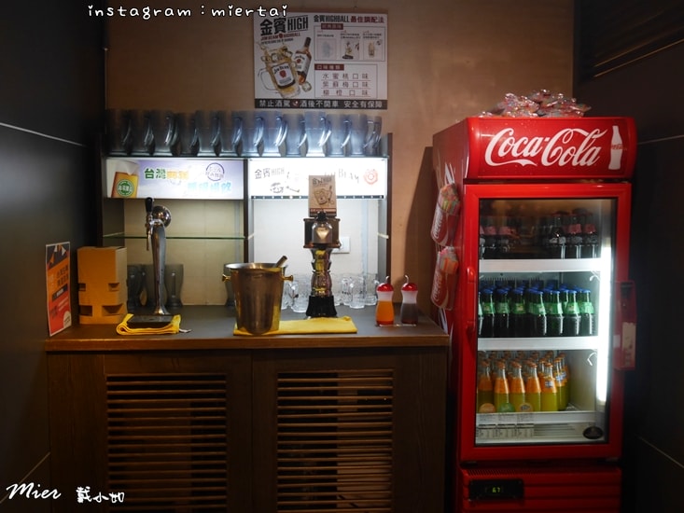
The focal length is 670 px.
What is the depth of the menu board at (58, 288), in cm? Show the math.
Opposite edges: (57, 243), (59, 332)
Actual span ≈ 30.6 cm
Span in the image = √((59 − 57)² + (332 − 243)²) = 89 px
Depth = focal length × actual span ÷ span in the image = 670 × 30.6 ÷ 89 = 230.4 cm
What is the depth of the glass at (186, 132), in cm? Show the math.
Opposite edges: (187, 113), (187, 156)
Actual span ≈ 17.2 cm
Span in the image = 156 − 113 = 43 px
Depth = focal length × actual span ÷ span in the image = 670 × 17.2 ÷ 43 = 268.0 cm
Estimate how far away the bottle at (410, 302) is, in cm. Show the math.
Opposite edges: (407, 274), (407, 324)
Actual span ≈ 18.4 cm
Span in the image = 324 − 274 = 50 px
Depth = focal length × actual span ÷ span in the image = 670 × 18.4 ÷ 50 = 246.6 cm
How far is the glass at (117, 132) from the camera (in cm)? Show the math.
Opposite edges: (119, 109), (118, 155)
Actual span ≈ 17.8 cm
Span in the image = √((119 − 118)² + (155 − 109)²) = 46 px
Depth = focal length × actual span ÷ span in the image = 670 × 17.8 ÷ 46 = 259.3 cm
